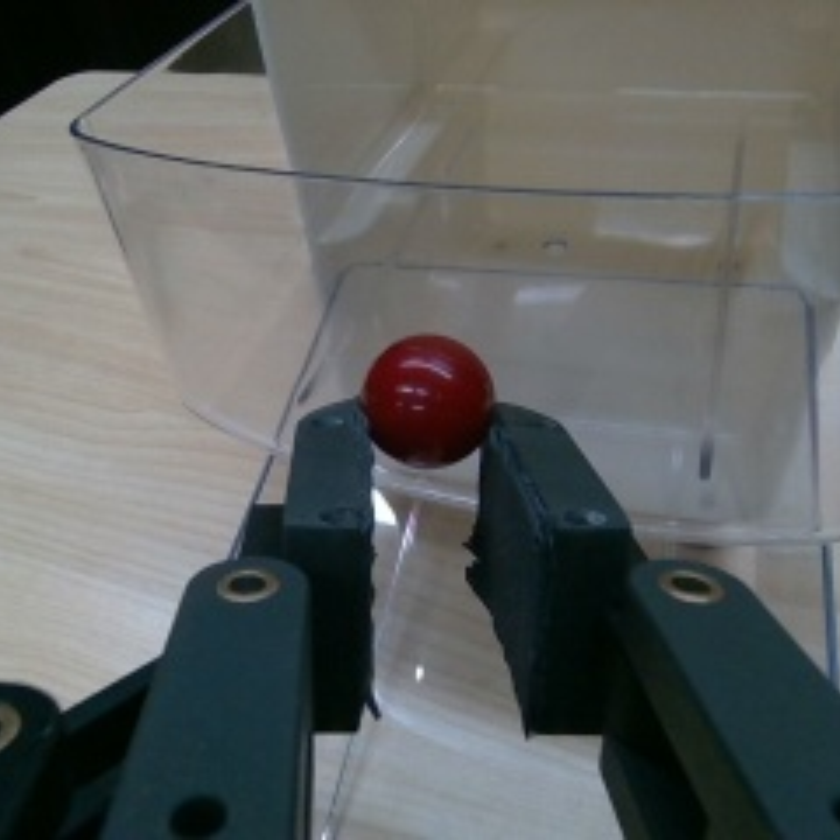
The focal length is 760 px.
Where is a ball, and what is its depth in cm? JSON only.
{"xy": [428, 400], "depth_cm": 10.3}
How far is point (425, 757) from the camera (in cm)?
20.3
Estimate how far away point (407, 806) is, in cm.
19.5
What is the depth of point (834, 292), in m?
0.111
